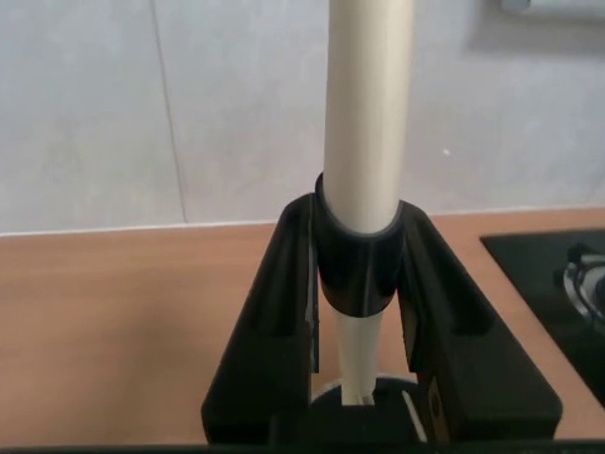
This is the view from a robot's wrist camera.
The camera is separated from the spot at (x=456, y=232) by 29.7 inches.
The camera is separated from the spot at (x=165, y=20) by 21.4 inches.
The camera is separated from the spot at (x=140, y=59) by 22.4 inches.
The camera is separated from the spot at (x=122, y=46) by 21.9 inches.
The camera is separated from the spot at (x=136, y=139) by 25.4 inches.
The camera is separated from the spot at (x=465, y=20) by 23.5 inches.
